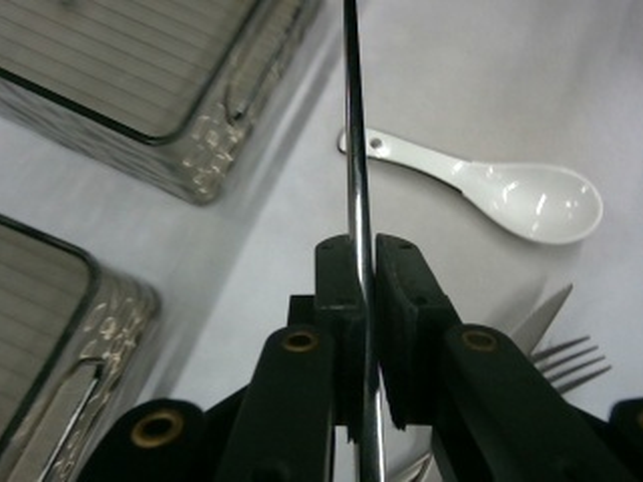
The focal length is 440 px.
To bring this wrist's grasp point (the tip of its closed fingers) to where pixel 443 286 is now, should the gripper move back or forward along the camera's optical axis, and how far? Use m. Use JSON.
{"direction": "forward", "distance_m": 0.108}

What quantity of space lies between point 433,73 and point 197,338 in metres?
0.19

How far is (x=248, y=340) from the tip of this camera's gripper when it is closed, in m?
0.12

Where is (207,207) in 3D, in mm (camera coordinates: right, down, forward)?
(-58, -17, 225)

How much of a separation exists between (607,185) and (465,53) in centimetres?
11.0

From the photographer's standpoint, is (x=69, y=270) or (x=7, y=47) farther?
(x=7, y=47)

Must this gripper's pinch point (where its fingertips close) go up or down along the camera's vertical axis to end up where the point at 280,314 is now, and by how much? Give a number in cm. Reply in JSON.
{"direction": "down", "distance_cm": 2.8}

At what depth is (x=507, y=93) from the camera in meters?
0.25

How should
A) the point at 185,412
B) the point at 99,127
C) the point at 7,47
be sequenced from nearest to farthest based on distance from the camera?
the point at 185,412, the point at 99,127, the point at 7,47

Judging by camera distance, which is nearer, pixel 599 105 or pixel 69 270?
pixel 69 270

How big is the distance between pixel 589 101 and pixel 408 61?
0.11 metres

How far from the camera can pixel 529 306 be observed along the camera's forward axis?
0.22 m

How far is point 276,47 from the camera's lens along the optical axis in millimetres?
208

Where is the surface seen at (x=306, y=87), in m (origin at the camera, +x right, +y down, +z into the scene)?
(-0.008, -0.086, 0.243)

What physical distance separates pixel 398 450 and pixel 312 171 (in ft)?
0.47

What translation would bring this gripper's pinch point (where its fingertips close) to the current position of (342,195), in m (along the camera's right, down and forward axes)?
(0.000, -0.031, 0.117)

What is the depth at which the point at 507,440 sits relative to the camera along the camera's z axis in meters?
0.05

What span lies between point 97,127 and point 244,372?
12.3cm

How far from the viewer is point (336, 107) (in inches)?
9.50

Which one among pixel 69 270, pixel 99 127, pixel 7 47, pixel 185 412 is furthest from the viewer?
pixel 7 47

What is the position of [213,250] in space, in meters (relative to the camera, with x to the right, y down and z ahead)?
(-0.054, 0.005, 0.220)

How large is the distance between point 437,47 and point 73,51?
0.20m

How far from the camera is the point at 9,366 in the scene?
20.1cm

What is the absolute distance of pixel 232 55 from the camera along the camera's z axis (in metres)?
0.16

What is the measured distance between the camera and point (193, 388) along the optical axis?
0.672 ft

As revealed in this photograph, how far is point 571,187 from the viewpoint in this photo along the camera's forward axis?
21.8 centimetres

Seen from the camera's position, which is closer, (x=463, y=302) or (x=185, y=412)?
(x=185, y=412)
